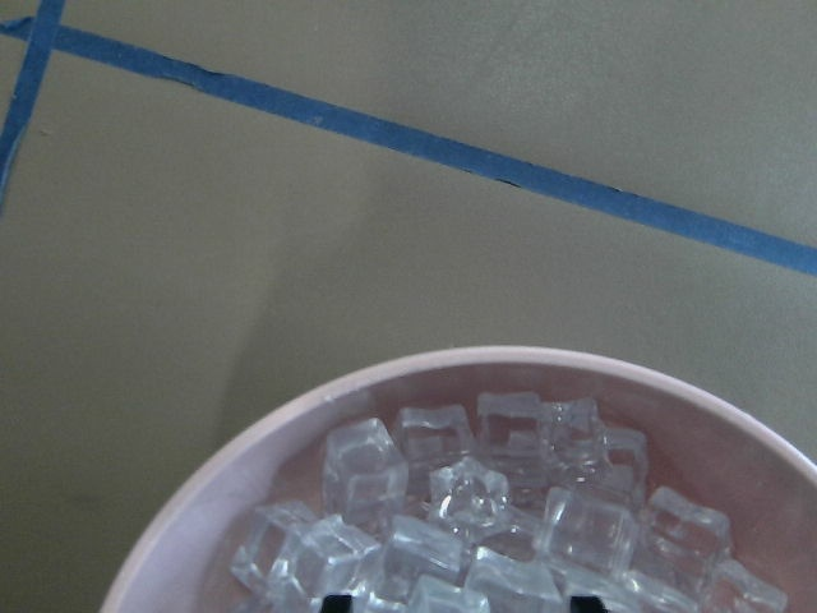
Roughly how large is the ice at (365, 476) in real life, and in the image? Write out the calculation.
True span ~ 3.3 cm
Opposite edges: (365, 420), (365, 528)
Apparent span = 528 - 420 = 108 px
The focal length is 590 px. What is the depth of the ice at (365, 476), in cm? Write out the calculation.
Depth = focal length * true span / apparent span = 590 * 3.3 / 108 = 18.0 cm
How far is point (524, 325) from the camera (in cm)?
22.7
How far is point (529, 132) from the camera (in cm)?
22.6
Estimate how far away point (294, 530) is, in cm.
17.5
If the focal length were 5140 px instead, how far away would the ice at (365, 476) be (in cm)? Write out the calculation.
Depth = focal length * true span / apparent span = 5140 * 3.3 / 108 = 157.1 cm
